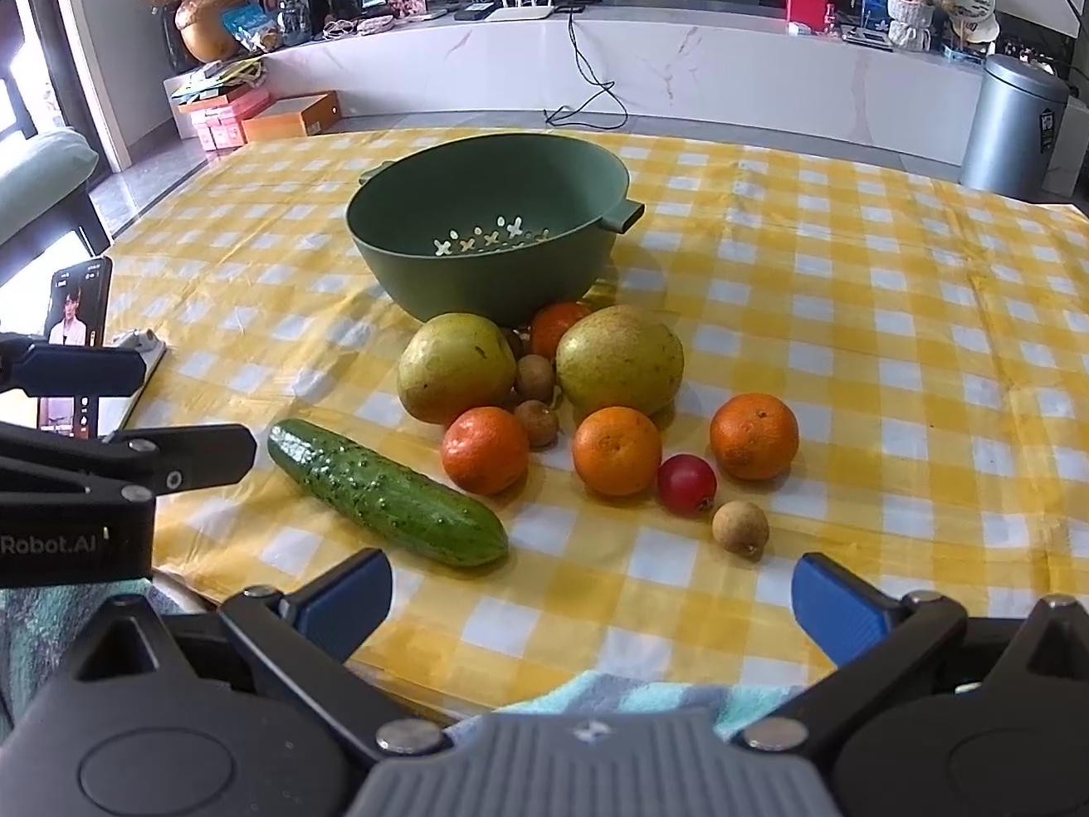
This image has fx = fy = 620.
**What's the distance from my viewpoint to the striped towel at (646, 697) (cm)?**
21.3

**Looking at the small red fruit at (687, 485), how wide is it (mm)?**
31

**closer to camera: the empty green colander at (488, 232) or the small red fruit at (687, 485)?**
small red fruit

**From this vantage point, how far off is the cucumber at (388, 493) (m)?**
0.285

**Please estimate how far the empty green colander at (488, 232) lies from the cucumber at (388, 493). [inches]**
11.4

